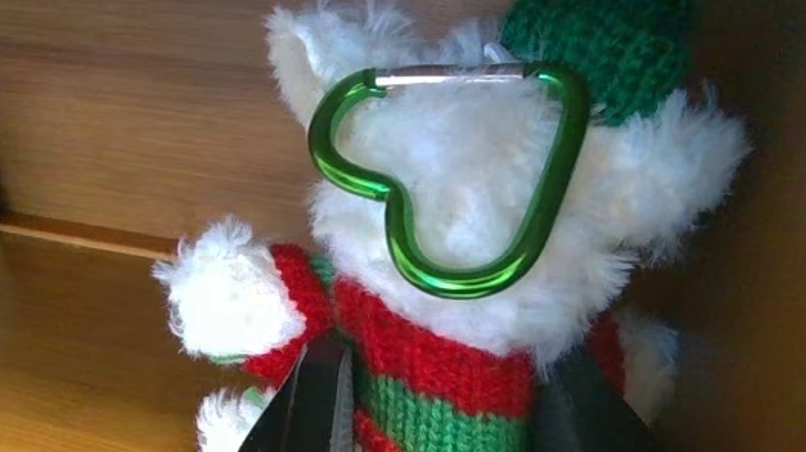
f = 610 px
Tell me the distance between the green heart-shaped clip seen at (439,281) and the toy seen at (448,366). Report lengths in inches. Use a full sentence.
From the green heart-shaped clip seen at (439,281) to the toy seen at (448,366) it is 0.5 inches.
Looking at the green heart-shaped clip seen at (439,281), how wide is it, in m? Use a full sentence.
In reality, the green heart-shaped clip seen at (439,281) is 0.031 metres wide.
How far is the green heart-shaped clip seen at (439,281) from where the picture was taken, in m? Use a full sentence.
The estimated depth of the green heart-shaped clip seen at (439,281) from the camera is 0.077 metres.
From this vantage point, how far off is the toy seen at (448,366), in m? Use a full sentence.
From where the picture was taken, the toy seen at (448,366) is about 0.083 metres away.
